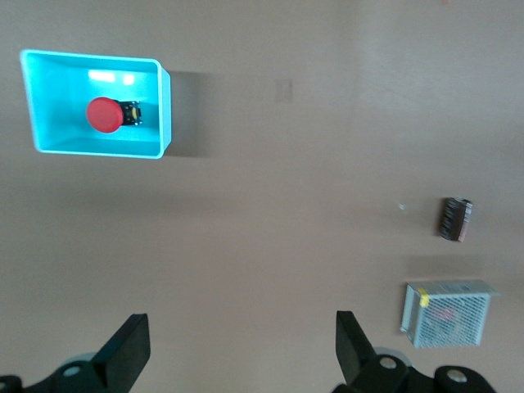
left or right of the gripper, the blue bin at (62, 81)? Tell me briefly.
Left, judging by the image.

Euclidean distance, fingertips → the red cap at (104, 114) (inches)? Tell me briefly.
The red cap at (104, 114) is 11.7 in away.

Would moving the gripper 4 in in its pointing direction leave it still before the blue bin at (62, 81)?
yep

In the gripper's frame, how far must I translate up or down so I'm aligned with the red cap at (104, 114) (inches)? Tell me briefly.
You'd move 5.6 in up.

